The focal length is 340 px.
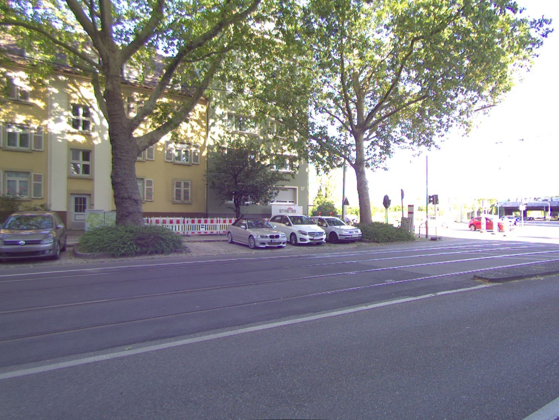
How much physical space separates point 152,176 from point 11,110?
896 centimetres

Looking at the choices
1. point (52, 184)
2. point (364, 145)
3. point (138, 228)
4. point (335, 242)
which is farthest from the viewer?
point (364, 145)

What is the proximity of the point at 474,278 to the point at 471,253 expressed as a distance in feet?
18.2

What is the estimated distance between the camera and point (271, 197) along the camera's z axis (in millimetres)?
27101

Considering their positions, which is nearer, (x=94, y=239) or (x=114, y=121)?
(x=94, y=239)

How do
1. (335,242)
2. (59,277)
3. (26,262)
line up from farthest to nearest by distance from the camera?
(335,242) > (26,262) > (59,277)

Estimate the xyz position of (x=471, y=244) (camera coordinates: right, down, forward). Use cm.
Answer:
(917, 157, 1608)

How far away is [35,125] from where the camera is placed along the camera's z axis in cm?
2254

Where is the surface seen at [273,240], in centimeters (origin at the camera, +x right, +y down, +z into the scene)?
(-25, 136, 1594)

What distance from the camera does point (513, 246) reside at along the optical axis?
14714 millimetres

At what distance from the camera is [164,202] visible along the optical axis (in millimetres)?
26633

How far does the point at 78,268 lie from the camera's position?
8900mm

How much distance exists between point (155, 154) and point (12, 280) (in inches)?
794

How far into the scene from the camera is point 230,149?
23473mm

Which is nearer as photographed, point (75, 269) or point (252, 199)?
point (75, 269)

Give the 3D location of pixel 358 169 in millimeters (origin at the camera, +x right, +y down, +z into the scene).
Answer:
(5209, -2580, 22481)

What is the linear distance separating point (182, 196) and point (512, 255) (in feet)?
73.3

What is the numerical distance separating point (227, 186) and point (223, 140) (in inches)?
240

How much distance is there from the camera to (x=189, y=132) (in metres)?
27.7

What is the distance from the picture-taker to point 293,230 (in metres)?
17.6

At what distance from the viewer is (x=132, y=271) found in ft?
27.3

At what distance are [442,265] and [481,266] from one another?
3.37 feet

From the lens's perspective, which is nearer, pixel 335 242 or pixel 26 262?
pixel 26 262
